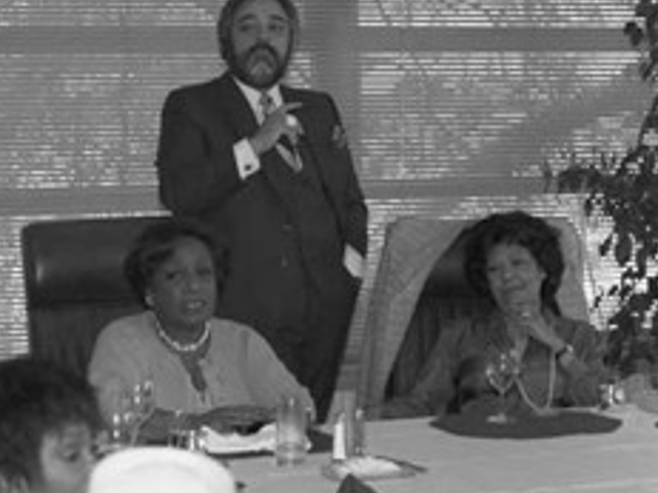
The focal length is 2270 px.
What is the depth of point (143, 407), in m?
3.908
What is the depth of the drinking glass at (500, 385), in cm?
427.7
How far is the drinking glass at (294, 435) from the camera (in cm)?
398.0
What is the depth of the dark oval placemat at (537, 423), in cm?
429.7
